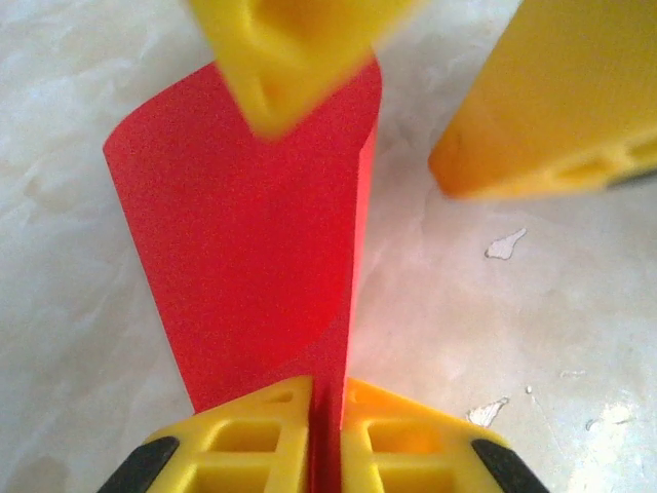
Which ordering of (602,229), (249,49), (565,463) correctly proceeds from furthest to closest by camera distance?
(602,229)
(565,463)
(249,49)

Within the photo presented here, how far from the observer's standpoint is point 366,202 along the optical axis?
0.139 meters

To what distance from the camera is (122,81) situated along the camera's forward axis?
0.547ft

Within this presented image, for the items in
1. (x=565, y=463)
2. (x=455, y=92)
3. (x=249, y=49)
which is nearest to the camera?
(x=249, y=49)

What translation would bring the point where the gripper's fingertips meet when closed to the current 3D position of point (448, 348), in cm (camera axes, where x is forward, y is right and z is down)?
(2.7, 3.7, -0.5)

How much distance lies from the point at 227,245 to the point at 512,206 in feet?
0.320

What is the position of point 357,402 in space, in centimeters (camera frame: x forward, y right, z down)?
(7.7, 0.7, 2.9)

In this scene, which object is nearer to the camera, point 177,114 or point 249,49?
point 249,49

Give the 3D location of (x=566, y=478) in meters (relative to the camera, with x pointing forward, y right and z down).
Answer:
(0.106, 0.065, 0.061)

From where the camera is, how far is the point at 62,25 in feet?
0.595

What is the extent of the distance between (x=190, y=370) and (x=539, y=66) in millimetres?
118

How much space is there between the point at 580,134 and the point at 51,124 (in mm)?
180

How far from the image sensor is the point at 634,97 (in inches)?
2.70

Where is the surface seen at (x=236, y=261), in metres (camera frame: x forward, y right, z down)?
(0.132, -0.028, 0.004)

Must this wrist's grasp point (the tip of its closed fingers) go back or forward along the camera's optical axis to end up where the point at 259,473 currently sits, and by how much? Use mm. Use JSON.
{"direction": "back", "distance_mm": 36}

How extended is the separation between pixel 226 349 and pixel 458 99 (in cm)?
12.5

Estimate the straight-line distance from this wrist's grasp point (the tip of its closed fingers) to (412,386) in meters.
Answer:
0.035

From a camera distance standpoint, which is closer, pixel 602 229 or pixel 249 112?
pixel 249 112

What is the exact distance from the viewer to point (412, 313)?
0.410ft

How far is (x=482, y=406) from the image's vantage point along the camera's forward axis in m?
0.114

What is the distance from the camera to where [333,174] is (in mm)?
144

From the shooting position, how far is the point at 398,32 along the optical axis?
0.560 ft

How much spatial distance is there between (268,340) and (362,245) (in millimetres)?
43

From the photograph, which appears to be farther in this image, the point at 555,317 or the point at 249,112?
the point at 555,317

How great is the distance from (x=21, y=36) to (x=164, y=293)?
0.147 m

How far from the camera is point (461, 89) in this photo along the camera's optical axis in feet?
0.516

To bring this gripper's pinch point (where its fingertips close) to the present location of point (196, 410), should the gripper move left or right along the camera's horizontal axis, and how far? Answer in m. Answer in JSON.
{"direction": "left", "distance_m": 0.037}
